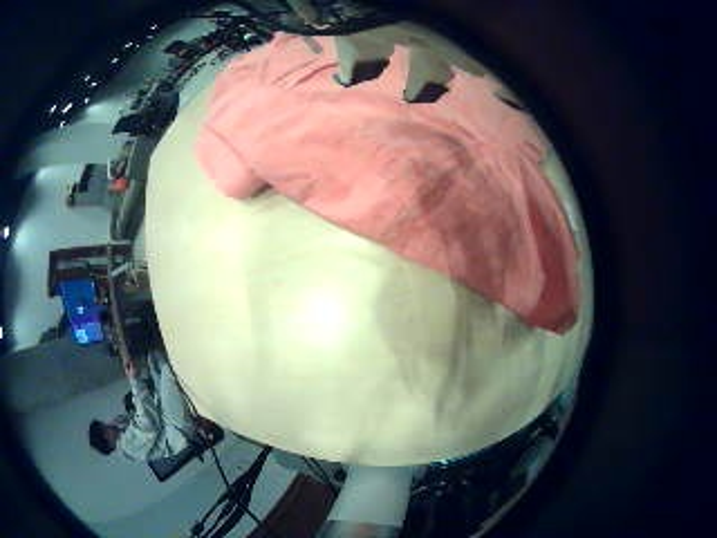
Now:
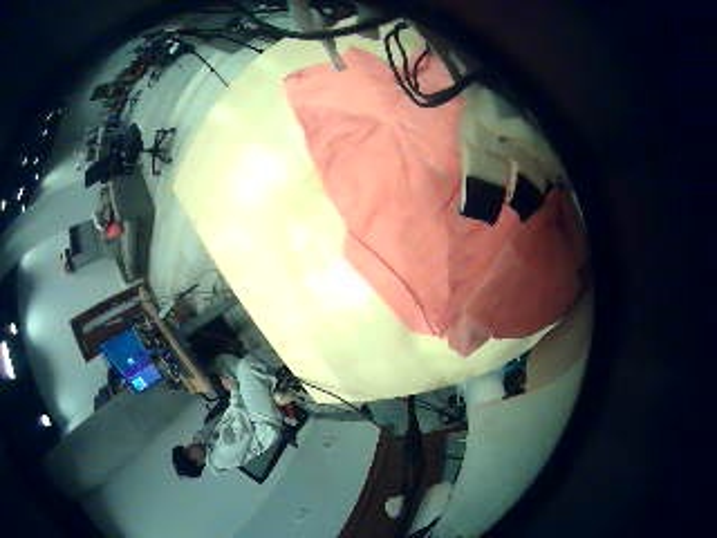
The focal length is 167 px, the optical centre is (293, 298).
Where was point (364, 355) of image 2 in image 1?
[214, 368]
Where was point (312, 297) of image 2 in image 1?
[181, 279]
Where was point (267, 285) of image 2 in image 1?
[161, 260]
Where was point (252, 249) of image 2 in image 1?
[161, 221]
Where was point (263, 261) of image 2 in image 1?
[163, 234]
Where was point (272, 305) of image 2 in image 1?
[161, 282]
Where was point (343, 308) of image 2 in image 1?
[198, 299]
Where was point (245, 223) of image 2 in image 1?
[165, 195]
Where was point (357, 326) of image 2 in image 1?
[207, 326]
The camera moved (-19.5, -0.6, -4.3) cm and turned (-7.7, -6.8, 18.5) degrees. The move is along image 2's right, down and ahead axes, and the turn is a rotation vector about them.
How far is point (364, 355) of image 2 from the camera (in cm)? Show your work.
In image 1: (214, 368)
Lens distortion: too large to triangulate
Depth ≈ 30.3 cm
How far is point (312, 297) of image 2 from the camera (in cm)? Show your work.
In image 1: (181, 279)
Lens distortion: too large to triangulate
Depth ≈ 30.5 cm
